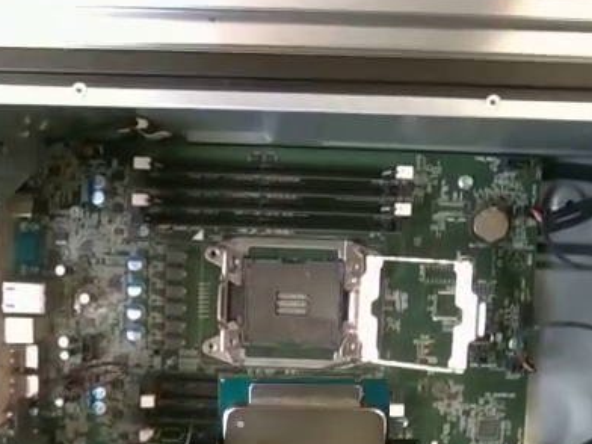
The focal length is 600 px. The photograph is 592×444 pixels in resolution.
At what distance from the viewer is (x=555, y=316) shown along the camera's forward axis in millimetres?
375

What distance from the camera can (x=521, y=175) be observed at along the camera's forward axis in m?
0.360

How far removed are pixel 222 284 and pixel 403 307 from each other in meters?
0.108

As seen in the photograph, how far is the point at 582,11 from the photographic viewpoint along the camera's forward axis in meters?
0.207

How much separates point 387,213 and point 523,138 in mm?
81

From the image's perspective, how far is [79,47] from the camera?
0.651ft

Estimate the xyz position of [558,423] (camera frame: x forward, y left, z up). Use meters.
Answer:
(0.374, -0.165, -0.127)

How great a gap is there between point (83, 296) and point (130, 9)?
0.614 feet

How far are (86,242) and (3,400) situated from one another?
3.96 inches

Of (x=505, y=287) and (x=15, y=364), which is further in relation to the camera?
(x=505, y=287)

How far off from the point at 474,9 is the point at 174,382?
248mm

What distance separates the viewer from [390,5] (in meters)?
0.204

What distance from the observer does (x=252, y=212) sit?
34.9 cm

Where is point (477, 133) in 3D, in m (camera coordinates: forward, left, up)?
(0.304, -0.089, 0.043)

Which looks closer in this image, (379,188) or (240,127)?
(240,127)

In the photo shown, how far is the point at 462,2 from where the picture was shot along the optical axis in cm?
20.6

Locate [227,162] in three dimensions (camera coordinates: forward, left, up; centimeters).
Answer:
(35.0, 4.0, 3.4)

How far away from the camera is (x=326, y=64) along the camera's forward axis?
20.3cm

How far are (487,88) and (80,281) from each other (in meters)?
0.247

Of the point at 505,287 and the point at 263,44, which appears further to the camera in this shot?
the point at 505,287

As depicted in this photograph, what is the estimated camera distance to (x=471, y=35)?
0.675 feet

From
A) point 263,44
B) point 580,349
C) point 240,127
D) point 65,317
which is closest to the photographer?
point 263,44

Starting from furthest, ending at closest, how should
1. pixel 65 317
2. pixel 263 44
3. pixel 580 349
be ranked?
pixel 580 349 → pixel 65 317 → pixel 263 44
